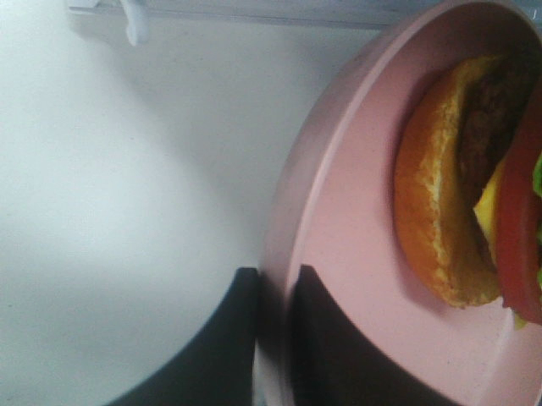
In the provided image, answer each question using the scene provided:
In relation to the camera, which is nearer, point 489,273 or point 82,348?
point 489,273

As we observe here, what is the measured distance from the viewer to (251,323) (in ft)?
0.288

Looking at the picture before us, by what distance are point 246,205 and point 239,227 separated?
1.5 centimetres

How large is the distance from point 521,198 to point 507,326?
11.3 centimetres

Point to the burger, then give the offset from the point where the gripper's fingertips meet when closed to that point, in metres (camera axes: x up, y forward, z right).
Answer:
(440, 212), offset (0.022, 0.030, 0.060)

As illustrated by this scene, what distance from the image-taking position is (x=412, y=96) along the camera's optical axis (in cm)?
16.6

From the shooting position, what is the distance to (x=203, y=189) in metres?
0.251

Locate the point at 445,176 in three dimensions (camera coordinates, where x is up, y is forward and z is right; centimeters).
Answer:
(0.4, 14.9, 6.1)

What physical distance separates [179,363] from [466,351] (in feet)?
0.563

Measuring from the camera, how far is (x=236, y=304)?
0.305ft

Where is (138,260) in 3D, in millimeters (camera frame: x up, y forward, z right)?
(-41, 236, -74)

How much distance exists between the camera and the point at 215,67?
243 millimetres

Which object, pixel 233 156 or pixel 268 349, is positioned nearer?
pixel 268 349

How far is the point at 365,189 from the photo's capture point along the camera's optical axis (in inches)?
6.30

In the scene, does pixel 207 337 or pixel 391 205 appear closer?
pixel 207 337

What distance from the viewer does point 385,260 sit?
0.170 metres

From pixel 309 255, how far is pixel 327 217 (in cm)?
1.5

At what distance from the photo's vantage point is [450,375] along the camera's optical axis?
0.632 ft
